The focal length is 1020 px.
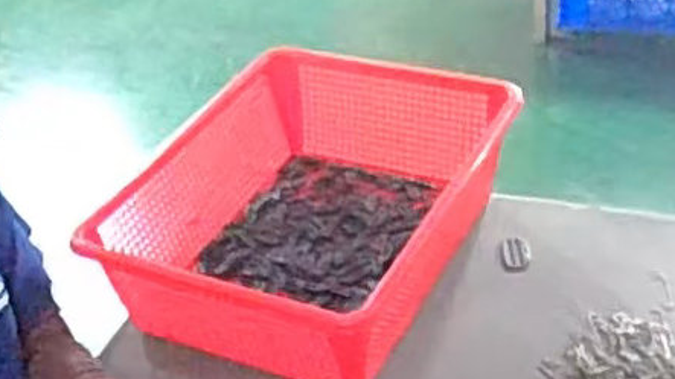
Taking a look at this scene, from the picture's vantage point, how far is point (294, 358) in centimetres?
86.5

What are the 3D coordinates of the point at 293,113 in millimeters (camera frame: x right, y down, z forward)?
(-50, -86, 1144)

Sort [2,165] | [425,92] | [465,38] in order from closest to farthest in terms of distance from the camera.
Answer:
1. [425,92]
2. [2,165]
3. [465,38]

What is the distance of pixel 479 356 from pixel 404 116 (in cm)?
29.9

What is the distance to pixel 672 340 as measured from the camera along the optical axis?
0.891 m

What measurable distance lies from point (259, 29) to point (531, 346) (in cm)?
190.4

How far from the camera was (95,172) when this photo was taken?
2219mm

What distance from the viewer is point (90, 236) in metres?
0.910

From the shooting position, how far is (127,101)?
256.9 cm

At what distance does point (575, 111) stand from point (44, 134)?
1.238m

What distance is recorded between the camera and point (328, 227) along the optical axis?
106.5 centimetres

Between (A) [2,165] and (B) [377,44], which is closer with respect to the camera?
(A) [2,165]

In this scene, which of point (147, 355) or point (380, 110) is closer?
point (147, 355)

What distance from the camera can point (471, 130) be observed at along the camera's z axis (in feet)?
3.457

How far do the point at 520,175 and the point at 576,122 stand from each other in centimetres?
18.1

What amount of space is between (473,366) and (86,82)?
1924 mm

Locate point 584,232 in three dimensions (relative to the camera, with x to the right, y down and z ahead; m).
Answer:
(0.252, 0.044, 1.040)

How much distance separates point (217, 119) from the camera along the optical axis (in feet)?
3.494

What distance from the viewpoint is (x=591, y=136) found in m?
2.388

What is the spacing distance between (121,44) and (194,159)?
5.987 ft

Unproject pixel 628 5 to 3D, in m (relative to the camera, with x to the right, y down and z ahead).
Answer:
(0.710, -0.450, 2.473)

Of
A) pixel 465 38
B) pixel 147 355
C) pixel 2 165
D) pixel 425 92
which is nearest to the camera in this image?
pixel 147 355

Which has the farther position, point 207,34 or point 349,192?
point 207,34
